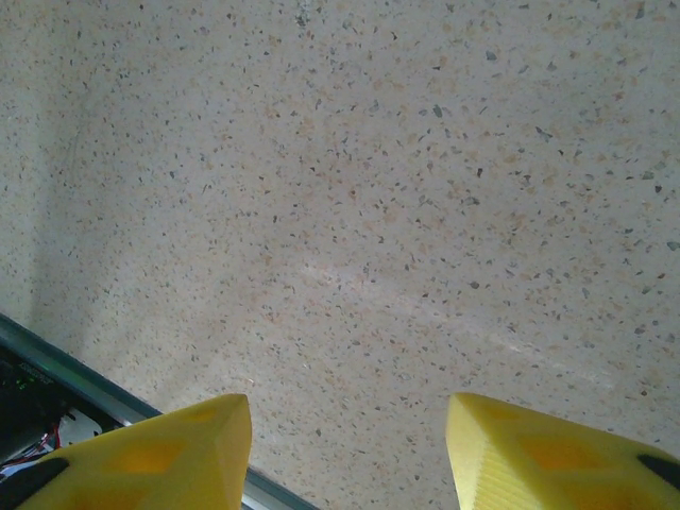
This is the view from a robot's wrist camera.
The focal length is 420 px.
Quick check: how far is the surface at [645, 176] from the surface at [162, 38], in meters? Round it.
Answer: roughly 0.23 m
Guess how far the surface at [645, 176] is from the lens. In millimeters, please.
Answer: roughly 142 mm
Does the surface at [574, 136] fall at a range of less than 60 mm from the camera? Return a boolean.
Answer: false
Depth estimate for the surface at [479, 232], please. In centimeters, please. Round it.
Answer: roughly 17 cm
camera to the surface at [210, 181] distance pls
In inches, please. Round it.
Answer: roughly 9 in
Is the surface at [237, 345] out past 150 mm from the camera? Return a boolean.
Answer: true
